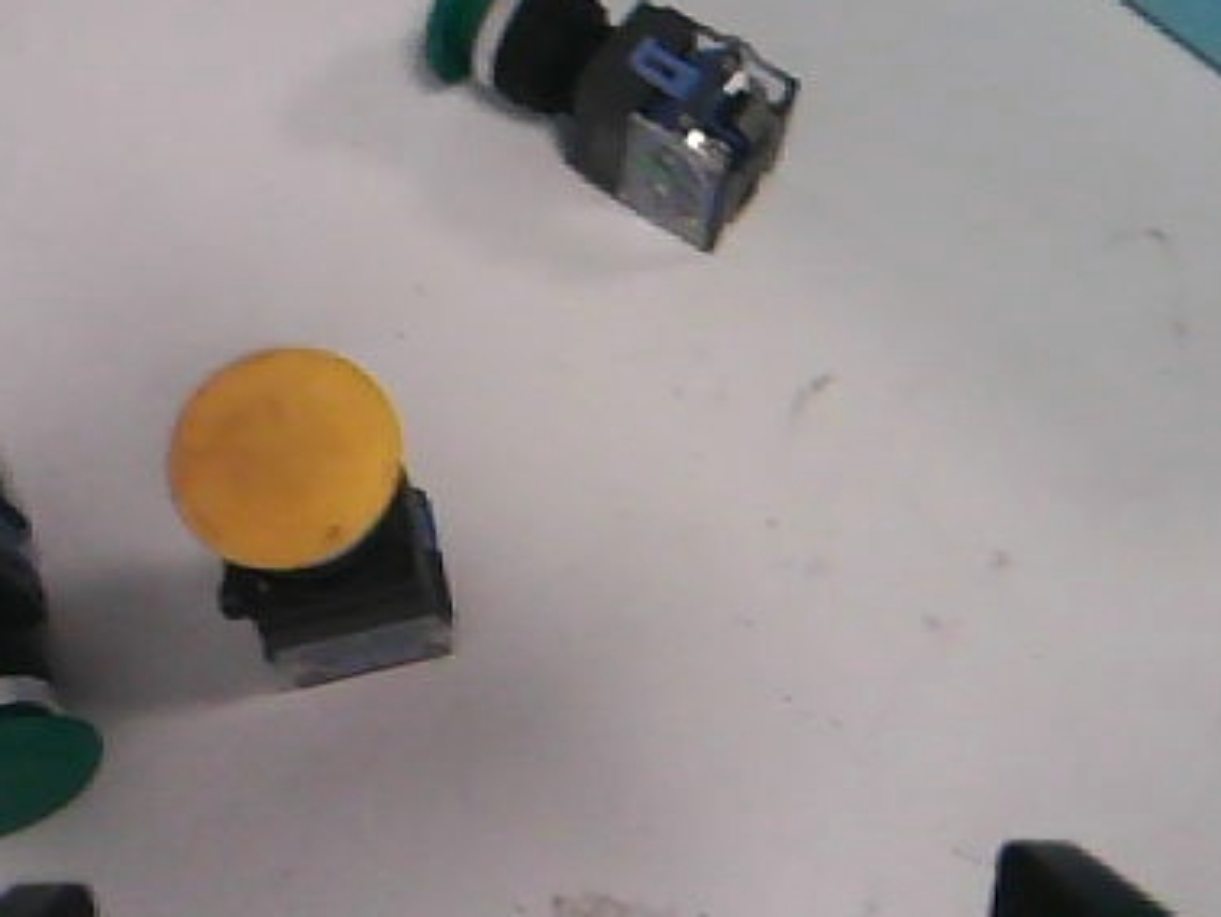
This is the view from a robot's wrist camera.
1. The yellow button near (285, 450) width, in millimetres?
approximately 35 millimetres
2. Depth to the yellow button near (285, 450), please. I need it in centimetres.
approximately 23.6 centimetres
